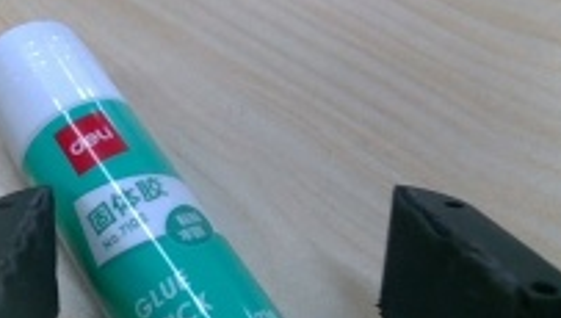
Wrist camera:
Seen from the camera, the spot at pixel 261,100 lies at a depth of 144mm.
Seen from the camera, the spot at pixel 310,172 lies at a depth of 135mm.
Seen from the camera, the spot at pixel 56,109 lies at a depth of 109mm.
Seen from the camera, the spot at pixel 247,156 lies at a depth of 135mm.
